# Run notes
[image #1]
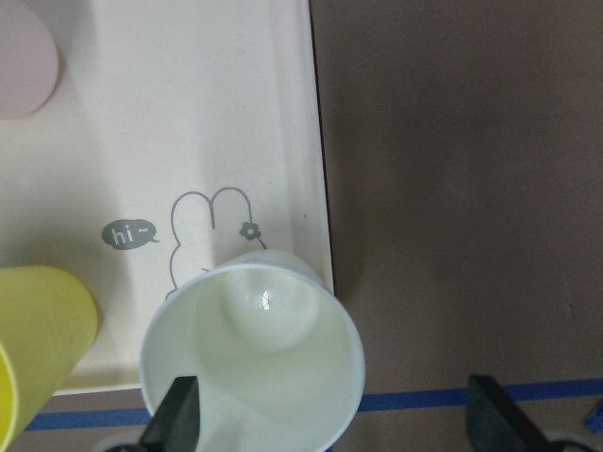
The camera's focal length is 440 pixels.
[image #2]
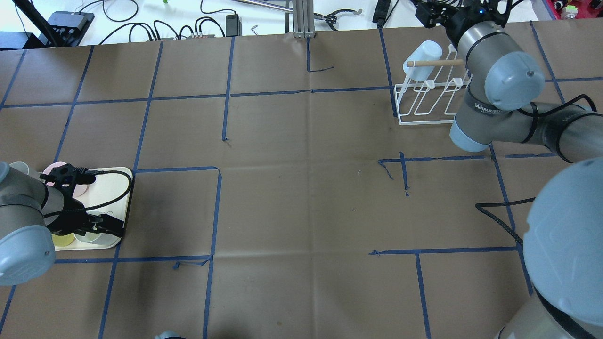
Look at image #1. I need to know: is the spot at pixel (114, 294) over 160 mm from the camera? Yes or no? yes
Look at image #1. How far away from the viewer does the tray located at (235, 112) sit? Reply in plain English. The tray located at (235, 112) appears at a camera distance of 221 mm.
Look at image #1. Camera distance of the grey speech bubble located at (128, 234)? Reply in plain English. From where the picture was taken, the grey speech bubble located at (128, 234) is about 229 mm away.
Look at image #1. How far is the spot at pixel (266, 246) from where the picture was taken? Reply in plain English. Measured from the camera, the spot at pixel (266, 246) is 230 mm away.
